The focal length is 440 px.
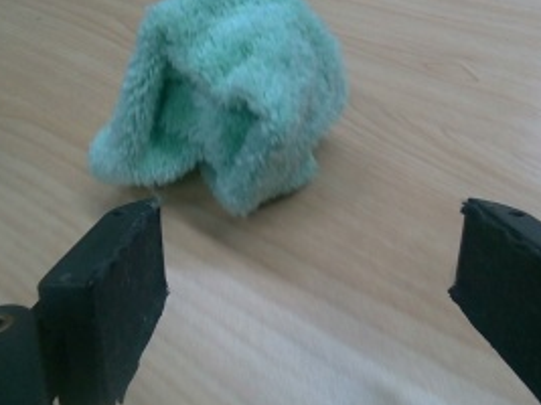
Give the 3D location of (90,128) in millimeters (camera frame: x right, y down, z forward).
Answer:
(-97, -40, 238)

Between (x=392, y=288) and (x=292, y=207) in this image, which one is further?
(x=292, y=207)

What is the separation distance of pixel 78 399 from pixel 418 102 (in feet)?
0.705

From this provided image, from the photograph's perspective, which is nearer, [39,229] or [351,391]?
[351,391]

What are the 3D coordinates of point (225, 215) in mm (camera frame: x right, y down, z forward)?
(-19, 6, 193)

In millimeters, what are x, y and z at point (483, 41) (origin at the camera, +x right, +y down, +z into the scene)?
(131, -99, 269)

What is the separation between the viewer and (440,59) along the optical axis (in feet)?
0.849

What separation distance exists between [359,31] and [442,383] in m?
0.222

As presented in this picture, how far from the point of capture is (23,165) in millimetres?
223

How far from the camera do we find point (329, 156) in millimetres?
212

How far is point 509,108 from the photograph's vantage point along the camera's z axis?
0.744ft

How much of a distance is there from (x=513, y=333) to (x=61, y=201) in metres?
0.189

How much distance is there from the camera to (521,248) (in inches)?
3.16

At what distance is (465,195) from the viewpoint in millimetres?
191

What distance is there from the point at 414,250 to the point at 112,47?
0.234 m

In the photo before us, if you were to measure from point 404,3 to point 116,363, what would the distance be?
0.309 metres

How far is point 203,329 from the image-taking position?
160 mm

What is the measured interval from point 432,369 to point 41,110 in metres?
0.239

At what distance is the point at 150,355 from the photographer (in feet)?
0.508

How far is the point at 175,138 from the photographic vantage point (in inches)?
6.94

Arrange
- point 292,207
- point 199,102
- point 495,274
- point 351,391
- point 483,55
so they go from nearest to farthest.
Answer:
1. point 495,274
2. point 351,391
3. point 199,102
4. point 292,207
5. point 483,55

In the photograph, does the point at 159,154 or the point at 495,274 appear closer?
the point at 495,274

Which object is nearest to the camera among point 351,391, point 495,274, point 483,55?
point 495,274
